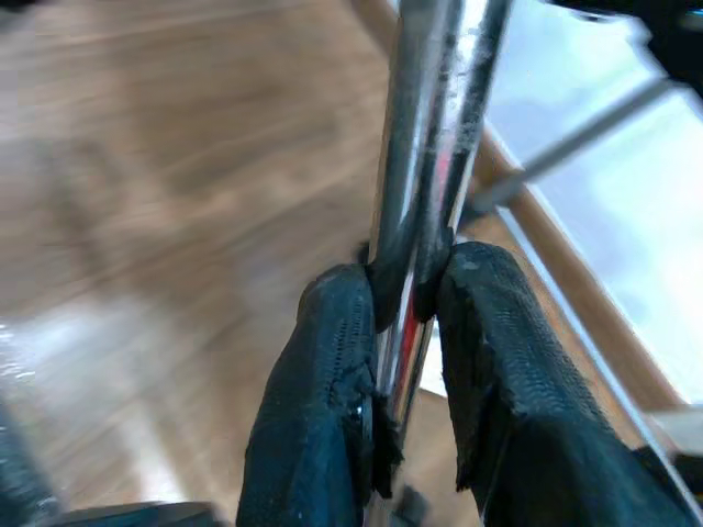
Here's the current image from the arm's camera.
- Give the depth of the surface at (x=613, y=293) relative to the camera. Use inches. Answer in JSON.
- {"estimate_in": 27.1}
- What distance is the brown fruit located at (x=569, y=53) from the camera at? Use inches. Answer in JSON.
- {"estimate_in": null}
